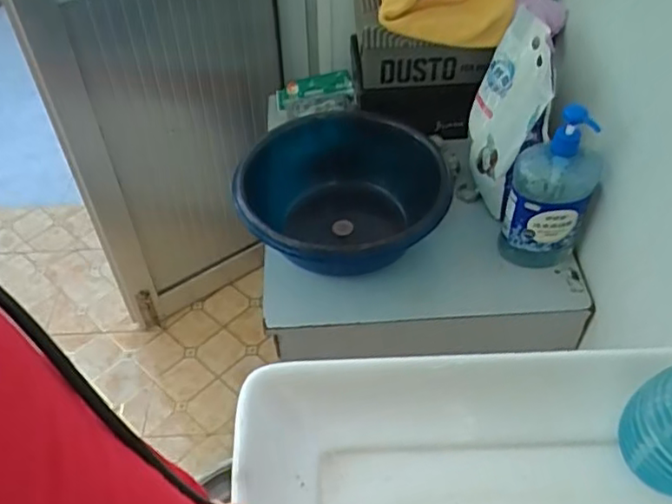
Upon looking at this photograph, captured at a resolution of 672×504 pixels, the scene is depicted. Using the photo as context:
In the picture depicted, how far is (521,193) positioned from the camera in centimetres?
96.4

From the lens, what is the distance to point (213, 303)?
168.8cm

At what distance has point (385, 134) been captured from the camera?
1072 millimetres

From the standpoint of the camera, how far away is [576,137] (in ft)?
2.929

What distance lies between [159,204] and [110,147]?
0.197 metres

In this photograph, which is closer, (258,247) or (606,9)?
(606,9)

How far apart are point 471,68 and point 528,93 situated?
20.5 cm

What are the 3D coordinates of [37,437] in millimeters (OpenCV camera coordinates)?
(-80, 50, 168)

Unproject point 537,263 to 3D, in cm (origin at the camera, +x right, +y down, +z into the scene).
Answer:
(33.1, 1.9, 103.7)

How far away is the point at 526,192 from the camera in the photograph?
37.52 inches

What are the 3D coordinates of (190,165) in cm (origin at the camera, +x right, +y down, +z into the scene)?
(-31.4, -18.7, 137.6)

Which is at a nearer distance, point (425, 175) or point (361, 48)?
point (425, 175)

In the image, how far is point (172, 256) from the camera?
5.074 feet

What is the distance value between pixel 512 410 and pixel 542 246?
58.0cm

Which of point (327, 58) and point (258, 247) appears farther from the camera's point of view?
point (327, 58)

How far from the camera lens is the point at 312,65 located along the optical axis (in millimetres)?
1932

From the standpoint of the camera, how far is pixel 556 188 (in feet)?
3.027

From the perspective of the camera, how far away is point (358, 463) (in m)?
0.468

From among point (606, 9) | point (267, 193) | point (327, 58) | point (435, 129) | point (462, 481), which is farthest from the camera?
point (327, 58)

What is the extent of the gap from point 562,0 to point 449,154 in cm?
32.6

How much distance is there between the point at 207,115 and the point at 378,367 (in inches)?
36.58

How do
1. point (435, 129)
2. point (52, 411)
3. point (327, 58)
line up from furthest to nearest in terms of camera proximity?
1. point (327, 58)
2. point (435, 129)
3. point (52, 411)

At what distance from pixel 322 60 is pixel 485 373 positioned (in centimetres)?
158.7
